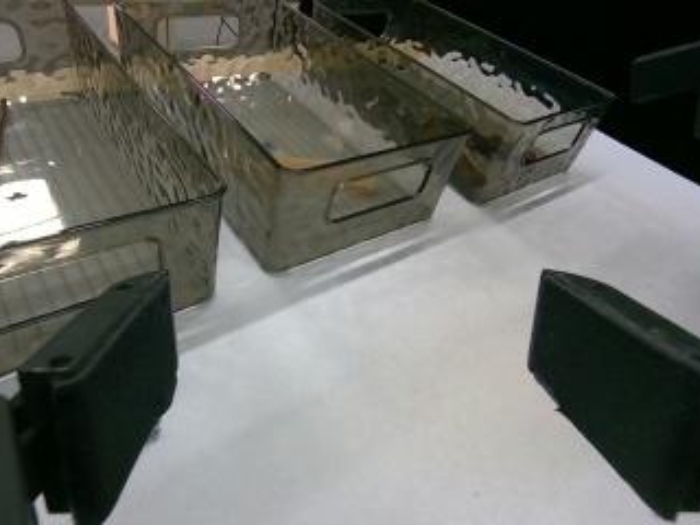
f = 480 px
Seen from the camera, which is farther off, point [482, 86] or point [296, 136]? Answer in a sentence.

It would be point [482, 86].

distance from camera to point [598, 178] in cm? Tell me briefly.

Roughly 48.9 centimetres from the viewpoint.

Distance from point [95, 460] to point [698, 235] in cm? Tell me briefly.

approx 52.5 centimetres

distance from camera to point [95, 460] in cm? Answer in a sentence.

I'd estimate 6.4 centimetres.

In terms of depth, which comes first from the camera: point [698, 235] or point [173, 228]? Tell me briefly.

point [173, 228]

